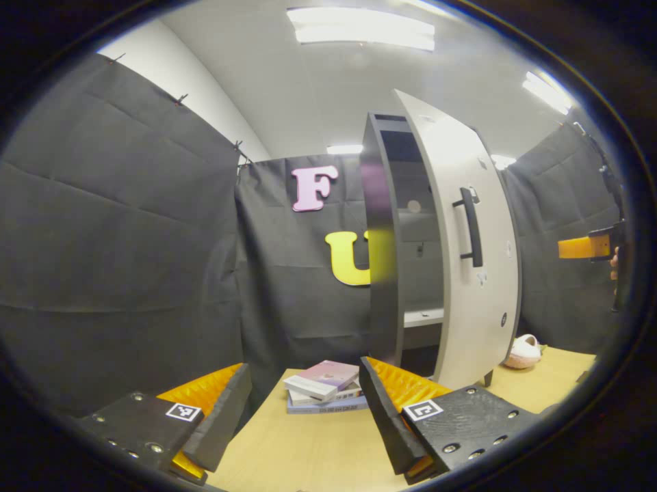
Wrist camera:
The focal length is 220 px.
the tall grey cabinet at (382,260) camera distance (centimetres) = 58.0
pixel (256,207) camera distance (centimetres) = 113.6
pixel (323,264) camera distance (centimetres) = 104.0
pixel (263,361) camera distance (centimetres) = 89.0
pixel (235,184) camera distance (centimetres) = 115.9
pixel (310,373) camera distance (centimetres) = 59.3
